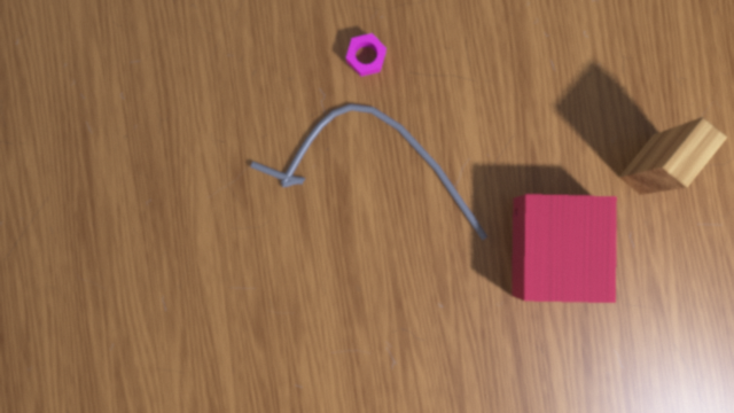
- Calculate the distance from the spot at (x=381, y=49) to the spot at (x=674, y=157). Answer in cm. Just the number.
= 21.2
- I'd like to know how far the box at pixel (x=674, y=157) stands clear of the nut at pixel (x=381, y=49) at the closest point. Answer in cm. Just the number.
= 19.0
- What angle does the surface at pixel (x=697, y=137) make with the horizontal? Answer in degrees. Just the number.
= 1
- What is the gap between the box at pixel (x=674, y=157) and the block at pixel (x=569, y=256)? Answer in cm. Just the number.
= 2.3
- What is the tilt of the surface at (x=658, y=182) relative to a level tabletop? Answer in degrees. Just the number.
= 90
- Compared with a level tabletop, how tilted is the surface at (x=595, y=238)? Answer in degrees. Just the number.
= 0
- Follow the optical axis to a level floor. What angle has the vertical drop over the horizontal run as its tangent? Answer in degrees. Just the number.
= 88
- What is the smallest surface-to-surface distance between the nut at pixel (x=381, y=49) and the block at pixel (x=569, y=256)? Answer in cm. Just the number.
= 13.4
